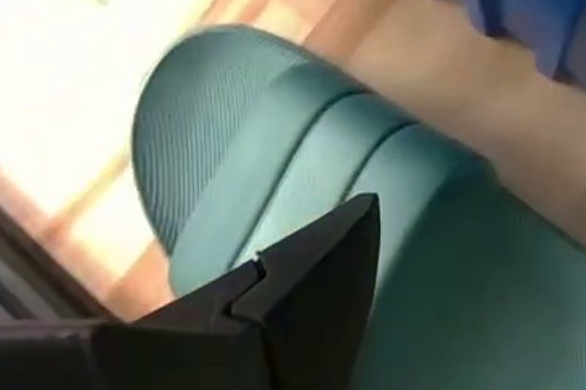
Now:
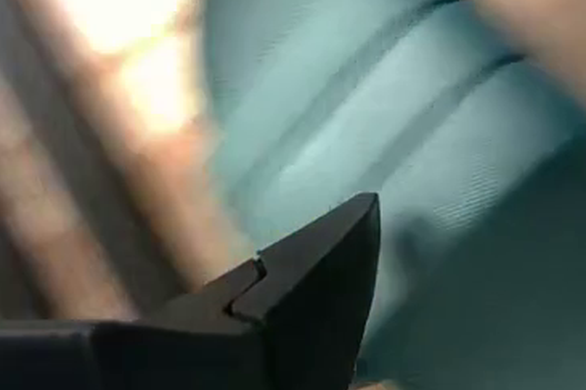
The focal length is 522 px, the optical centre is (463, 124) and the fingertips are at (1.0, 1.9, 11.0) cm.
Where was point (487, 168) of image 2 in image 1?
[399, 206]
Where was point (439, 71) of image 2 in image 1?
[350, 150]
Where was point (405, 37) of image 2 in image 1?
[316, 131]
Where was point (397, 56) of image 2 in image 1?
[312, 147]
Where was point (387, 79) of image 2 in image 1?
[306, 167]
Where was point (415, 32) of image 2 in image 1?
[323, 125]
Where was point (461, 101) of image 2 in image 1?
[367, 164]
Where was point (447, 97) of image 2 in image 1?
[360, 163]
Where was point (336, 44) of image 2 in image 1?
[263, 152]
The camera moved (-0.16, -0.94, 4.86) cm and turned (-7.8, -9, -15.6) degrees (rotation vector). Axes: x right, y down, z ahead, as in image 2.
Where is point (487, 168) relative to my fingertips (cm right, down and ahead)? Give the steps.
In image 1: (399, 206)
Lens distortion: small
Corrected for the turn = (399, 206) rotated by (7.8, 9, 15.6) degrees = (471, 126)
Shift in y = 126 - 168 = -42 px
Pixels from centre = 126 - 124 = 2 px
Depth = (focal length * move down - pixels from centre * move ahead) / shift = (522 * (-0.94) - 2 * 4.86) / (-42) = (-490.68 - 9.72) / (-42) = -500.4 / (-42) = 11.9 cm
Right of the camera = (x - centre x) * depth / focal length = (487 - 463) * 11.9 / 522 = 0.5 cm
Down from the camera = (y - centre y) * depth / focal length = (168 - 124) * 11.9 / 522 = 1.0 cm
Offset = (right, down, depth) - fingertips = (0.5, 1.0, 11.9) - (1.0, 1.9, 11.0) = (-0.5, -0.9, 0.9) cm
Between the fingers? maybe
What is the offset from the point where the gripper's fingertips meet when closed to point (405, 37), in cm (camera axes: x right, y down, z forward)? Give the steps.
In image 1: (316, 131)
Lens distortion: small, but the parallax is too slight for a reliable depth
Estimated depth ≈ 11.9 cm
Right of the camera = (x - centre x) * depth / focal length = (405 - 463) * 11.9 / 522 = -1.3 cm
Down from the camera = (y - centre y) * depth / focal length = (37 - 124) * 11.9 / 522 = -2.0 cm
Offset = (right, down, depth) - fingertips = (-1.3, -2.0, 11.9) - (1.0, 1.9, 11.0) = (-2.3, -3.9, 0.9) cm
Between the fingers? no
